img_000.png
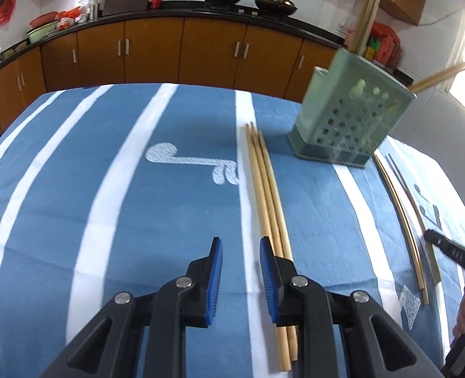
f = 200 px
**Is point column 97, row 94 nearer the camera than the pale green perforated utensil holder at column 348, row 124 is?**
No.

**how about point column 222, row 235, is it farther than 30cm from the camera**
No.

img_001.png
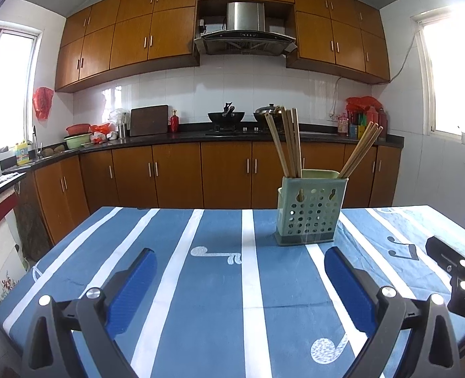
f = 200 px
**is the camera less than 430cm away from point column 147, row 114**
Yes.

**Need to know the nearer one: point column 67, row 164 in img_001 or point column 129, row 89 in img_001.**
point column 67, row 164 in img_001

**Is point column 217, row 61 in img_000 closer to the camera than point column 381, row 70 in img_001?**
Yes.

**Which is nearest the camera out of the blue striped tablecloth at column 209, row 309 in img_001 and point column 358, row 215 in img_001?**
blue striped tablecloth at column 209, row 309 in img_001

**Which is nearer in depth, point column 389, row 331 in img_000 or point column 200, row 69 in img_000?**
point column 389, row 331 in img_000

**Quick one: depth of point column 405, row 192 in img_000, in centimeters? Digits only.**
25.9

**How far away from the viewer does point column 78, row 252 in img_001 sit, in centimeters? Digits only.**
33.7

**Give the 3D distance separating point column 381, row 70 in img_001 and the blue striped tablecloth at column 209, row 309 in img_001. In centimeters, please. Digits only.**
246.0

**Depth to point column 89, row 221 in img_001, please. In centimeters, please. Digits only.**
46.7

